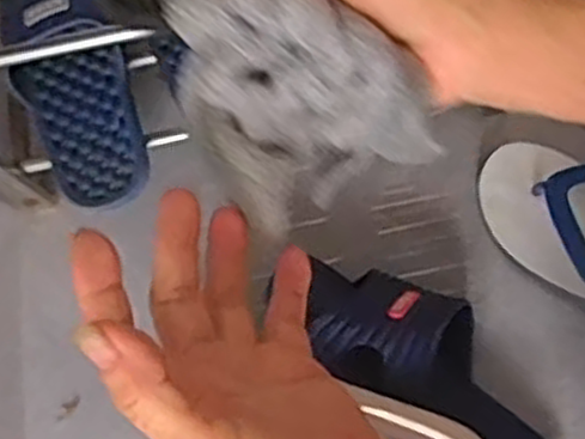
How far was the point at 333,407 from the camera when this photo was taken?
34.6cm

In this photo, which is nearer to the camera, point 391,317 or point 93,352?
point 93,352

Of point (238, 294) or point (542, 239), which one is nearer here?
point (238, 294)

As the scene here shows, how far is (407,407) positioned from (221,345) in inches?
8.96

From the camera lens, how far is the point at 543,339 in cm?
65.5

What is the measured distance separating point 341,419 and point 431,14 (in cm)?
15.9

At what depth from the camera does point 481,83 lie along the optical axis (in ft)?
1.136

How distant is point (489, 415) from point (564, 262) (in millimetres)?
129

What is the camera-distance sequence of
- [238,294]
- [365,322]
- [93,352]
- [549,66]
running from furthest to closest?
[365,322]
[238,294]
[549,66]
[93,352]

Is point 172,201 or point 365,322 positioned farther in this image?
point 365,322

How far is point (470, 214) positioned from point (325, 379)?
1.169 ft

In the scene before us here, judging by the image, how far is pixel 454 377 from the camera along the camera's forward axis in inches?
24.70

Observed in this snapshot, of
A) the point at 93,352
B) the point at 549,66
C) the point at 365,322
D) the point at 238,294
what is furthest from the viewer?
the point at 365,322

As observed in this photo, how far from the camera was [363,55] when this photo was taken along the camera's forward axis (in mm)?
323

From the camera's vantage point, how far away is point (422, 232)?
0.705 meters

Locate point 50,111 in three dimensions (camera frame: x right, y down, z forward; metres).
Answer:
(-0.182, -0.082, 0.725)

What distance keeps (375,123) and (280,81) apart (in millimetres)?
41

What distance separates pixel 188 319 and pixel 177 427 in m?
0.077

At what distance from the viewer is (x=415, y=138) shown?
0.335 meters

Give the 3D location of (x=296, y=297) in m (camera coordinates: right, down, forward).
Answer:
(0.002, 0.033, 0.381)

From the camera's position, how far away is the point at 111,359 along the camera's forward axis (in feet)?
0.959

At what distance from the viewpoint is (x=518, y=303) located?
665mm

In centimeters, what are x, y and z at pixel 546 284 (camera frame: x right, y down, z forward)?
(19.6, 5.0, 66.1)
